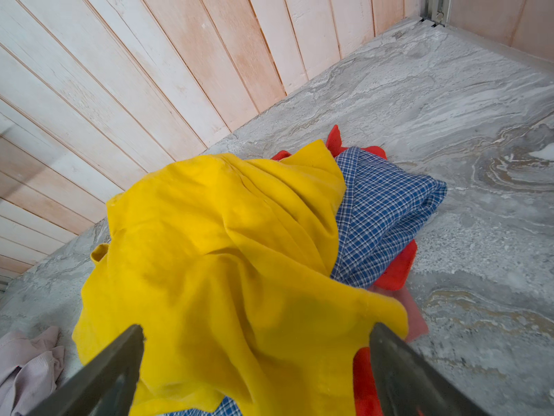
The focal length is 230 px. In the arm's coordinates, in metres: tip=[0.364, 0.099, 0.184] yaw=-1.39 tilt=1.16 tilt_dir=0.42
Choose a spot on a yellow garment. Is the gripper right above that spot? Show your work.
Yellow garment: at (214, 265)
Where the gripper would land: (297, 350)
Error right in the picture ~ -0.041 m
Error up in the picture ~ 0.045 m
Picture right, in the arm's axes = (cos(yaw), sin(yaw)) = (cos(-1.39), sin(-1.39)) = (0.180, -0.984)
Picture up, in the arm's axes = (-sin(yaw), cos(yaw)) = (0.984, 0.180)
Move = error right * picture right + error up * picture up = -0.041 * (0.180, -0.984) + 0.045 * (0.984, 0.180) = (0.037, 0.048) m
Target = tip + move = (0.364, 0.099) + (0.037, 0.048) = (0.401, 0.147) m
Distance to move = sqrt(0.037**2 + 0.048**2) = 0.061 m
Lined up (within 0.02 m)? 0.061 >= 0.02, so no
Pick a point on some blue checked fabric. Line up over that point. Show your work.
Blue checked fabric: at (392, 200)
Where the gripper would land: (297, 350)
Error right in the picture ~ 0.080 m
Error up in the picture ~ 0.106 m
Picture right, in the arm's axes = (cos(yaw), sin(yaw)) = (cos(-1.39), sin(-1.39)) = (0.180, -0.984)
Picture up, in the arm's axes = (-sin(yaw), cos(yaw)) = (0.984, 0.180)
Move = error right * picture right + error up * picture up = 0.080 * (0.180, -0.984) + 0.106 * (0.984, 0.180) = (0.119, -0.060) m
Target = tip + move = (0.364, 0.099) + (0.119, -0.060) = (0.483, 0.039) m
Distance to move = sqrt(0.119**2 + (-0.060)**2) = 0.133 m
Lined up already (within 0.02 m)? 0.133 >= 0.02, so no
